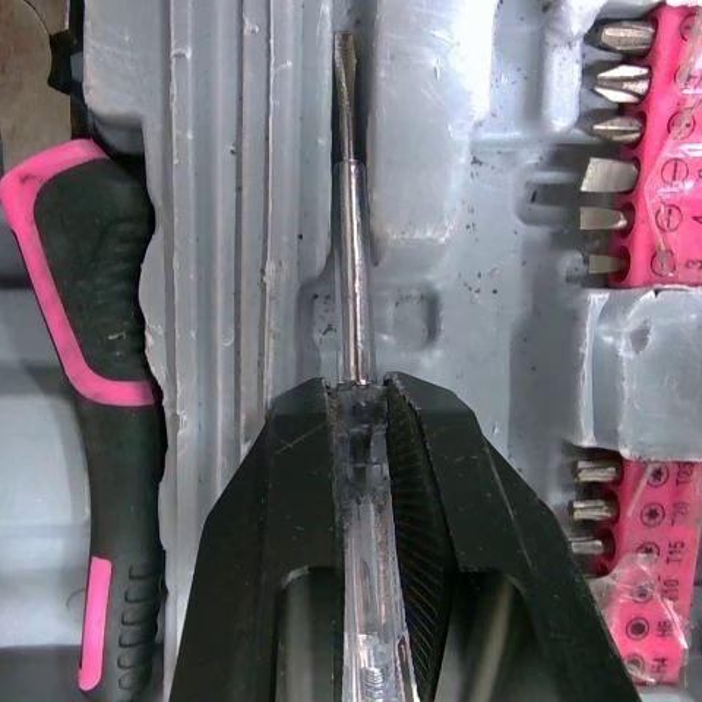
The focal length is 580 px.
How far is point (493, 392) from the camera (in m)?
0.114
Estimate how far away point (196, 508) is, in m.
0.104
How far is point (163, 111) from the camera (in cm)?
9.7
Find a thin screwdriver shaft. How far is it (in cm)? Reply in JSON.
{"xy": [351, 242], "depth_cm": 10.2}
